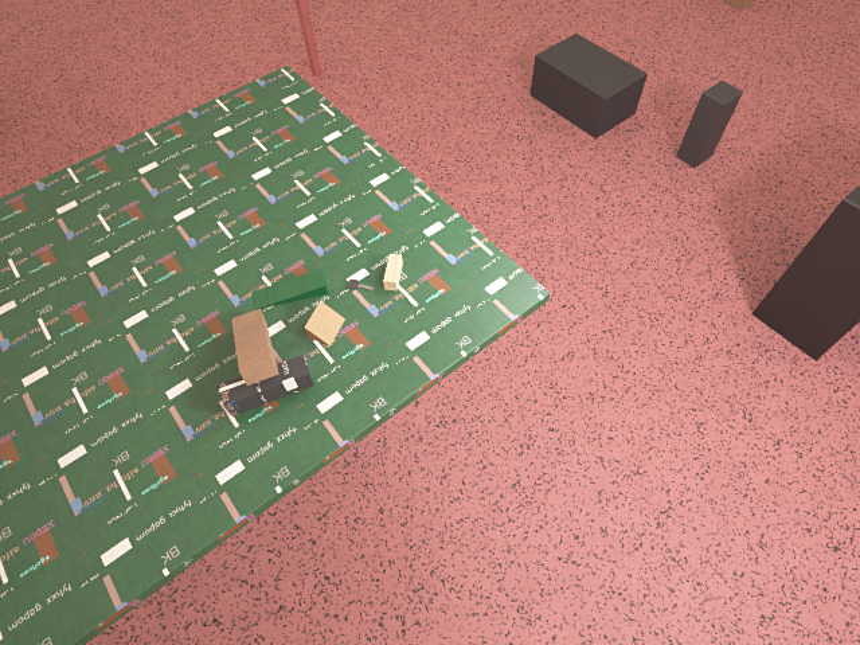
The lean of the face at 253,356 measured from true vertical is 70°.
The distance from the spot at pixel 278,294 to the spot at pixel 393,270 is 0.213 metres.
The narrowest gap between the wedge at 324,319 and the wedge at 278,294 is 0.039 metres.
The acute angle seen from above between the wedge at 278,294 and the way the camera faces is 79°.
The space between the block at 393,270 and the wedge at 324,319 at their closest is 0.093 metres.
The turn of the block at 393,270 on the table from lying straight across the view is 82°.
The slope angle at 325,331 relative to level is 42°.
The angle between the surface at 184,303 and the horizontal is 0°.
